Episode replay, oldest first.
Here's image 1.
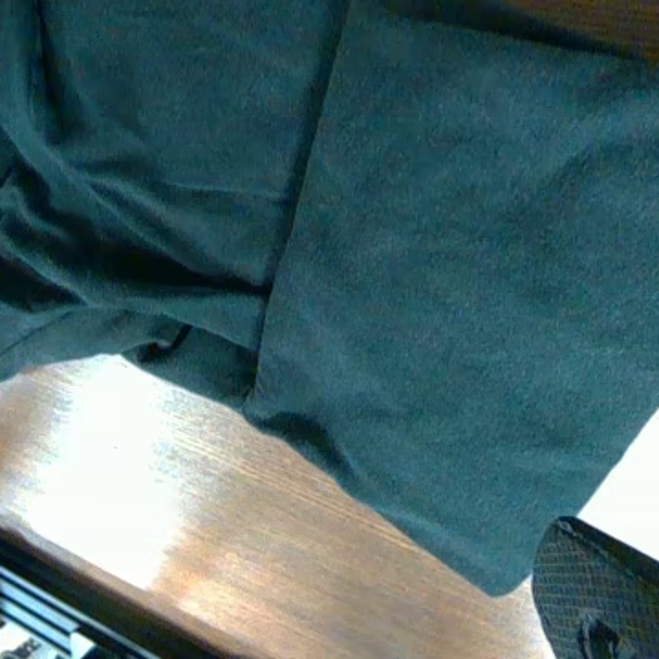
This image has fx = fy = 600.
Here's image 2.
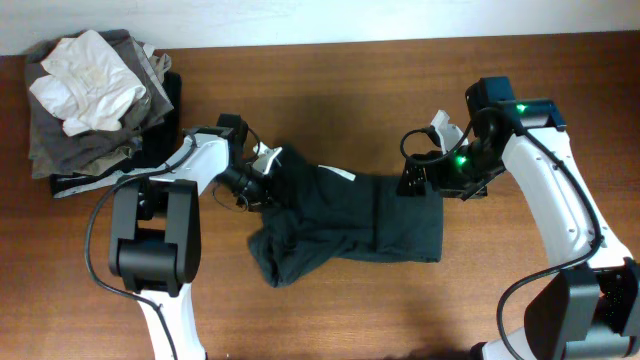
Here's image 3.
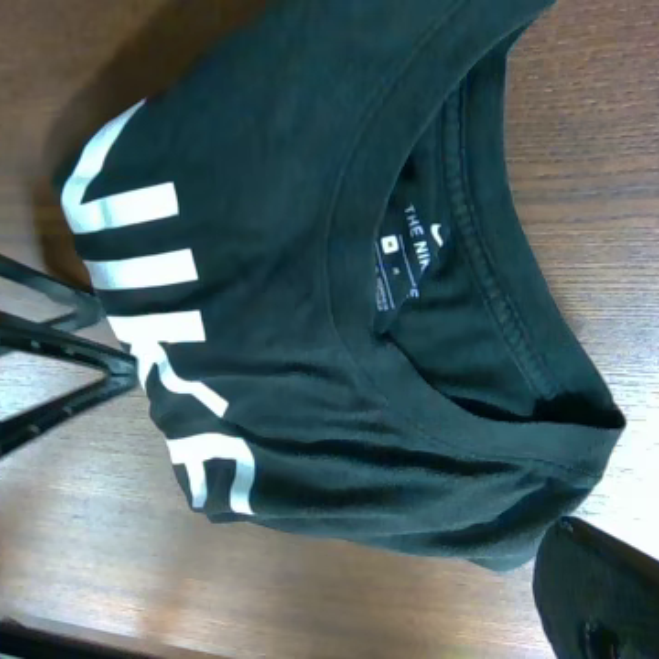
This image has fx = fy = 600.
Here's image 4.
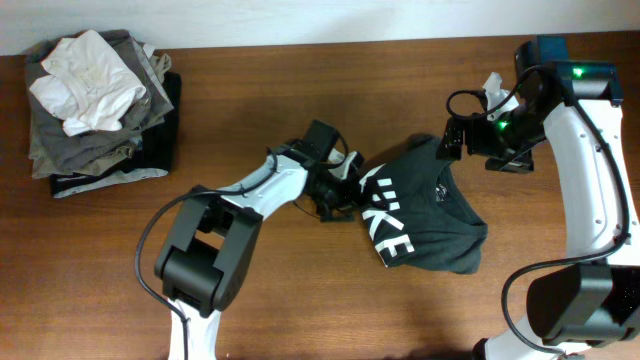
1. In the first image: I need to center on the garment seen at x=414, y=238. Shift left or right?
The side of the gripper that the garment seen at x=414, y=238 is on is the right.
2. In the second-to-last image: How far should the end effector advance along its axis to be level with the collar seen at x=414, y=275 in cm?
The forward offset of the collar seen at x=414, y=275 from the gripper's fingertips along the gripper's pointing direction is 17.0 centimetres.
